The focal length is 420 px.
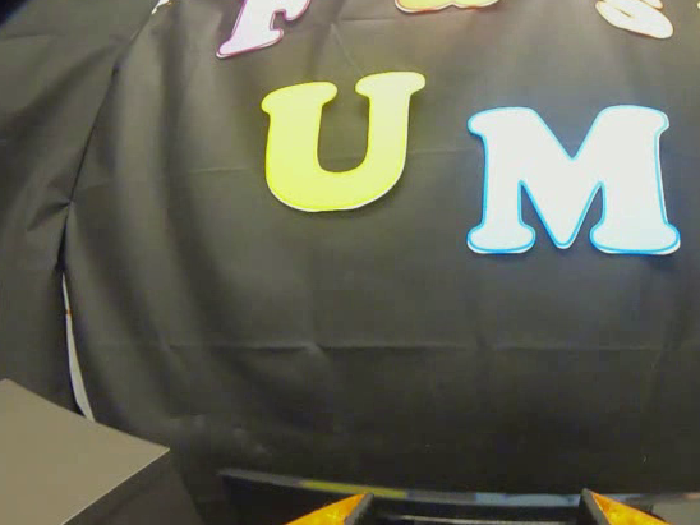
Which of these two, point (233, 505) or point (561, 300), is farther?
point (561, 300)

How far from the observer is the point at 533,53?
2.208ft

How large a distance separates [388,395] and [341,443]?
0.524ft

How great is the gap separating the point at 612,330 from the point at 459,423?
0.336 meters

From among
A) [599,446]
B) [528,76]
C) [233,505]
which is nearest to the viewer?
[233,505]

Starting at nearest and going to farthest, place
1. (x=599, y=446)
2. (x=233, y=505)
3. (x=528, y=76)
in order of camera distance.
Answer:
(x=233, y=505)
(x=599, y=446)
(x=528, y=76)

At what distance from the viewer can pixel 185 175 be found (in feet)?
2.789

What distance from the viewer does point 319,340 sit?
77.4cm

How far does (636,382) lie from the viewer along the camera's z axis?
1.843ft

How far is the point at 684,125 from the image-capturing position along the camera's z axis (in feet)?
1.823

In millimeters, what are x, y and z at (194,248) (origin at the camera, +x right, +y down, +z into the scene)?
(-328, -46, 838)

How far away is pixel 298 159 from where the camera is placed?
0.809 m

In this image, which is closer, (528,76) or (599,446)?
(599,446)

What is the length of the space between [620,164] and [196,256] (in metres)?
0.822

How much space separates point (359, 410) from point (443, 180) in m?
0.503

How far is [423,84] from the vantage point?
2.437 feet

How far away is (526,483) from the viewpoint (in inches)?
24.52

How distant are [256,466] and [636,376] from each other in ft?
2.608

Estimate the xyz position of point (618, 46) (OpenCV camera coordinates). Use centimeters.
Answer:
(46.3, -54.0, 61.2)

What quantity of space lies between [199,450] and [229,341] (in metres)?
0.288

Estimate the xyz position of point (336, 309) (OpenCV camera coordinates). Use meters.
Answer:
(-0.026, 0.097, 0.766)

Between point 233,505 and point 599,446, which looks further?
point 599,446

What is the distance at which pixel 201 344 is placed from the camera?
819mm
